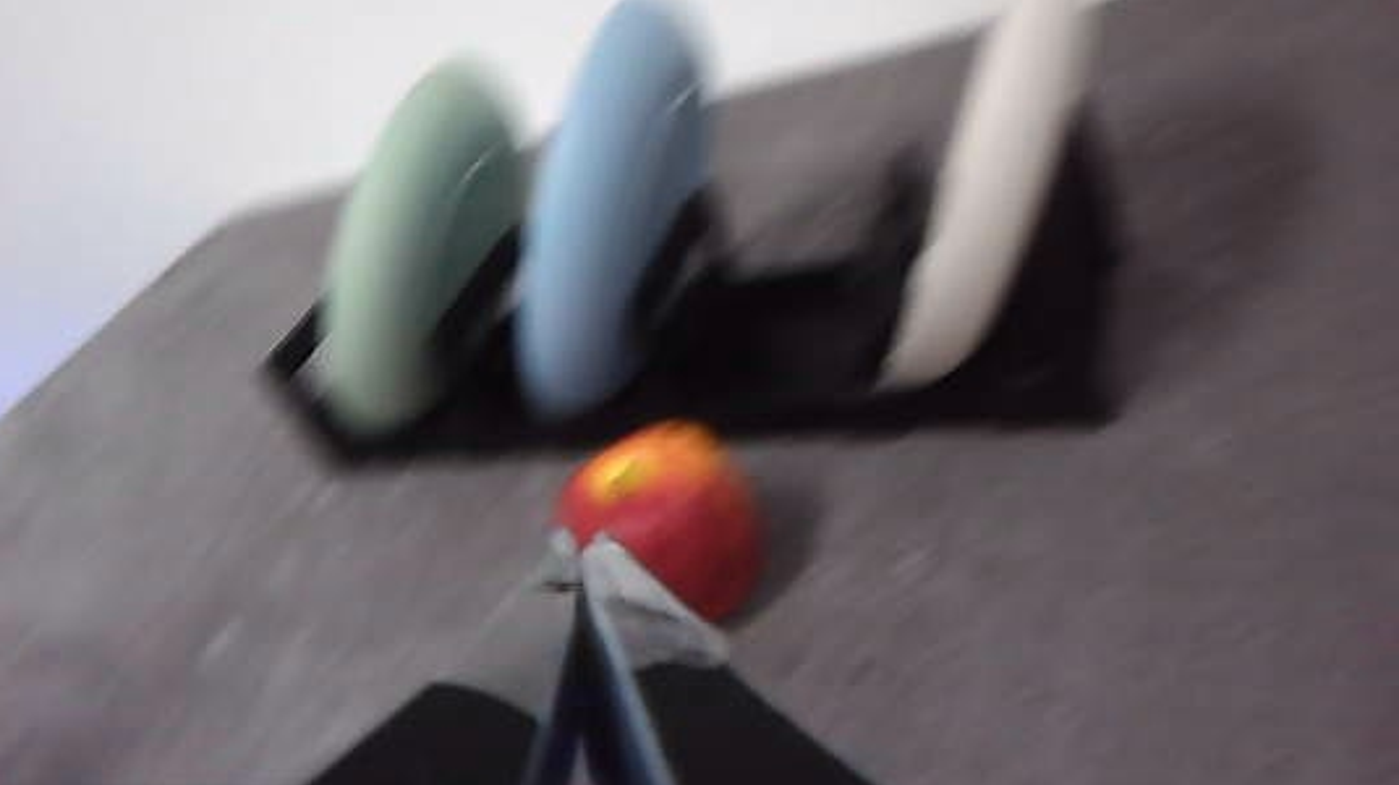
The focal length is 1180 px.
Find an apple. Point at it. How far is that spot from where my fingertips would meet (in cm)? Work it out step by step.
Where the fingertips would meet: at (582, 574), depth ~ 13.4 cm
Apple: at (662, 514), depth ~ 40.9 cm
Forward = object depth - fingertip depth = 40.9 - 13.4 = 27.5 cm
Right of the fingertips ~ 2.8 cm
Down from the fingertips ~ 3.2 cm
Distance = sqrt(forward**2 + right**2 + down**2) = sqrt(27.5**2 + 2.8**2 + 3.2**2) = 27.8 cm
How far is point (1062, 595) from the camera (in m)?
0.387
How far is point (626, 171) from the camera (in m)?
0.453
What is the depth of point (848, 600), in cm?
42.3
